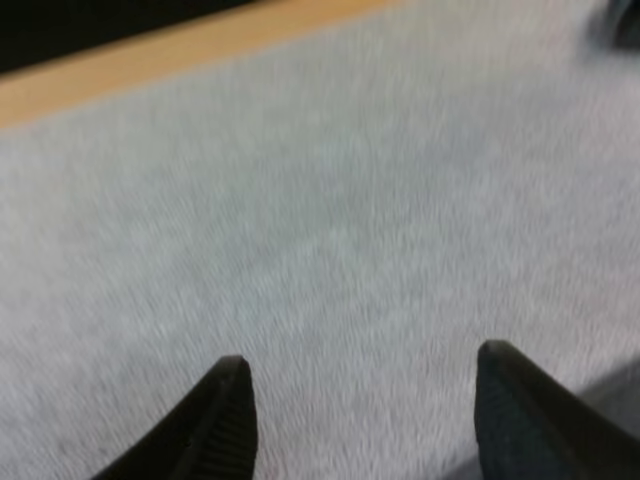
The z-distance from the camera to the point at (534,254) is 269 mm.
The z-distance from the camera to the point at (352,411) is 235 mm.
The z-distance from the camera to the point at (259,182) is 287 mm.
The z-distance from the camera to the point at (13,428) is 228 mm.
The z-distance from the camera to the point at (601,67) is 338 mm.
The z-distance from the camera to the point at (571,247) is 273 mm.
